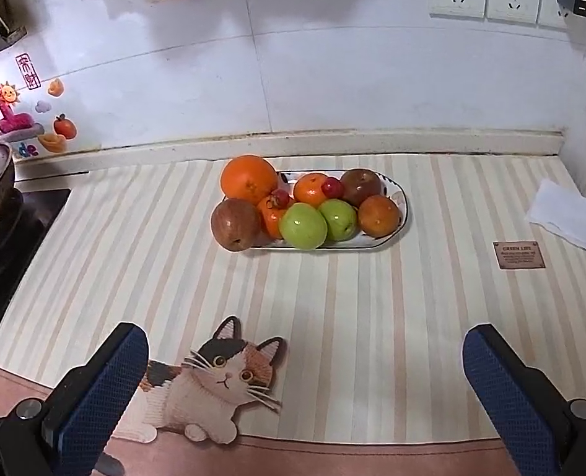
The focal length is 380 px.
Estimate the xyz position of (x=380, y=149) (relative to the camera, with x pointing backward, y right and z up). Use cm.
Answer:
(-65.0, 15.3, 15.5)

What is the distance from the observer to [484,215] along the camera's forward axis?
0.532 metres

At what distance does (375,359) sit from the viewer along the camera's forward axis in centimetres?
41.7

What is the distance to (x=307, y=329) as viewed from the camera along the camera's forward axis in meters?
0.456

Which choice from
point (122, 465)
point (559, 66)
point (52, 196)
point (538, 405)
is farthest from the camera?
point (52, 196)

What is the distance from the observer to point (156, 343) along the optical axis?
46.6cm

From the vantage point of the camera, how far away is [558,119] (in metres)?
0.552

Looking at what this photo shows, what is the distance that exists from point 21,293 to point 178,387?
0.370 metres

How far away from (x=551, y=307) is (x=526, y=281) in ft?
0.172

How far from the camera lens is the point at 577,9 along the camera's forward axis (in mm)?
349

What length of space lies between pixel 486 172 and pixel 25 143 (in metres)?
0.983

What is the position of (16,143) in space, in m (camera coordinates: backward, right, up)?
(-0.728, -0.671, 0.216)

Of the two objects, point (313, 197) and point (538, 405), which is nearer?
point (538, 405)

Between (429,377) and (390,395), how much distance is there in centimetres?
4.9

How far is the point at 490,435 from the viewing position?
33.1 cm

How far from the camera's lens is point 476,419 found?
34.7 centimetres

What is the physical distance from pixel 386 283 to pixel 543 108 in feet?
1.425

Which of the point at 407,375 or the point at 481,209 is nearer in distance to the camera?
the point at 407,375

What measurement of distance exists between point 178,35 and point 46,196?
473 millimetres

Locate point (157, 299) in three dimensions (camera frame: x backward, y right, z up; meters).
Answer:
(-0.513, -0.191, -0.088)

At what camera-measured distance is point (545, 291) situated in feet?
1.412

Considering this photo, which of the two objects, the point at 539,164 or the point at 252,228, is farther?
the point at 539,164

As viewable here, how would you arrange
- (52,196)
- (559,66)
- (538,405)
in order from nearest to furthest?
1. (538,405)
2. (559,66)
3. (52,196)
